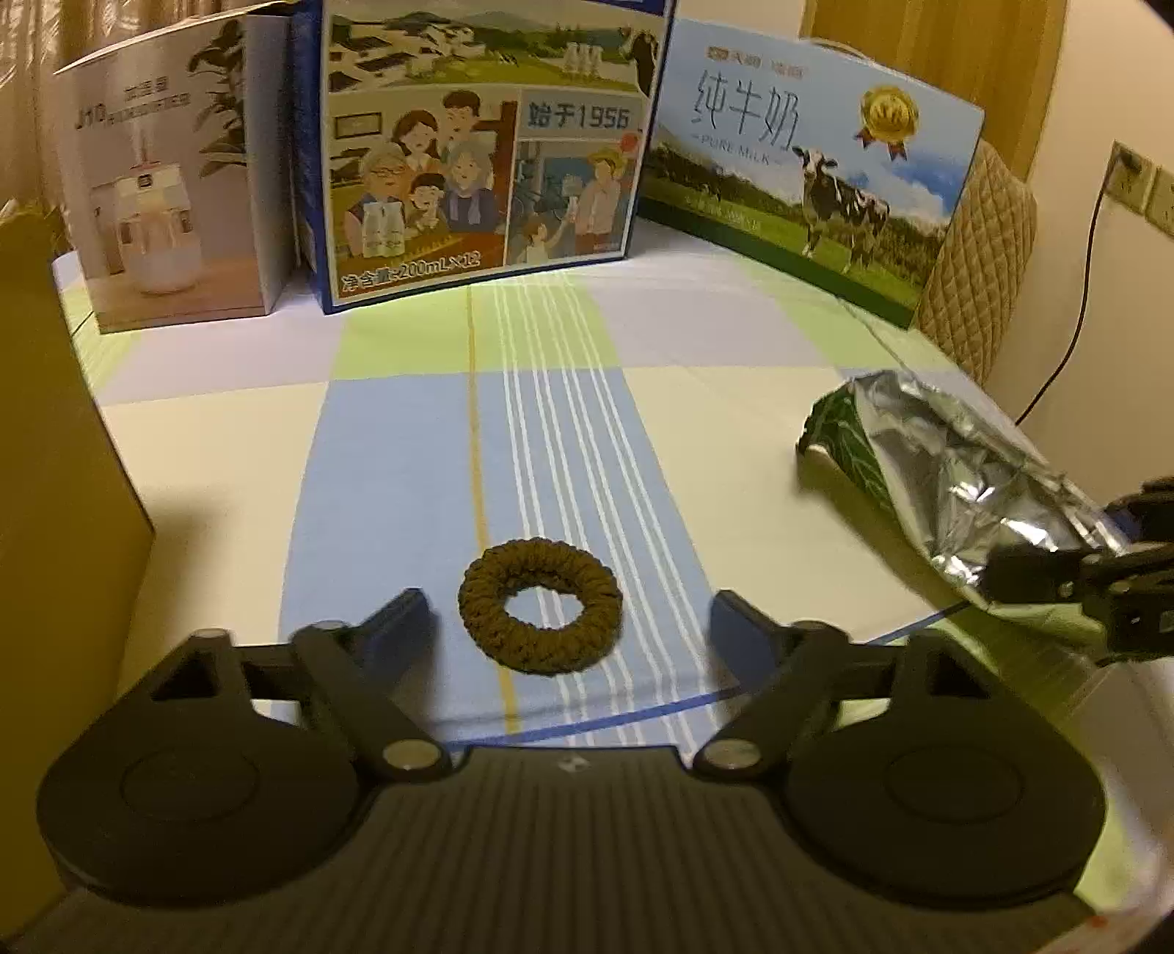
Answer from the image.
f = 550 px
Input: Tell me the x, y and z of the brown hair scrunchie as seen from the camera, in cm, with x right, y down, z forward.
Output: (-1.9, 3.2, 16.6)
